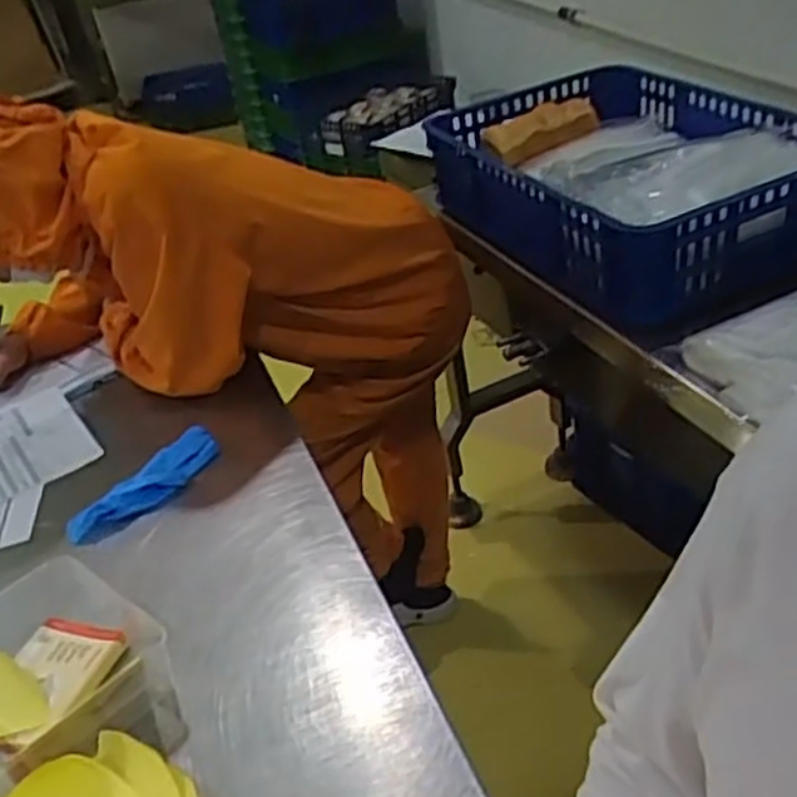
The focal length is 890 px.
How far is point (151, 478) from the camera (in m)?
1.036
